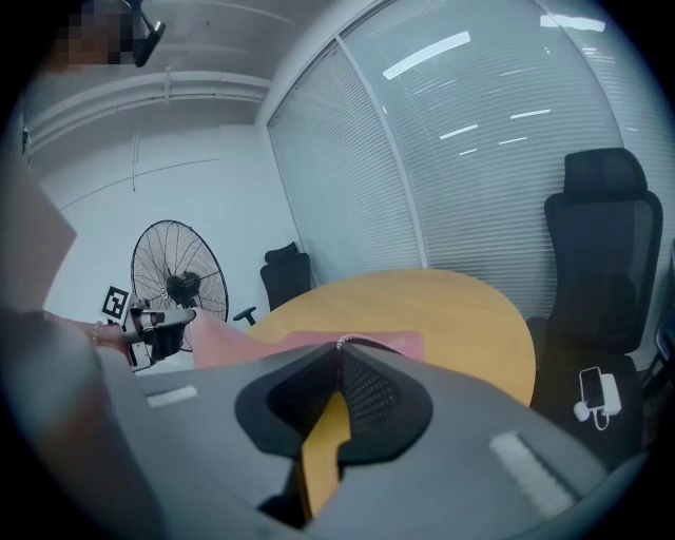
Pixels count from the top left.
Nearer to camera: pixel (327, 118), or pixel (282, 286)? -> pixel (327, 118)
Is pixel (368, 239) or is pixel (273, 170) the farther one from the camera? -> pixel (273, 170)
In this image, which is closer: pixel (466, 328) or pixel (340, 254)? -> pixel (466, 328)
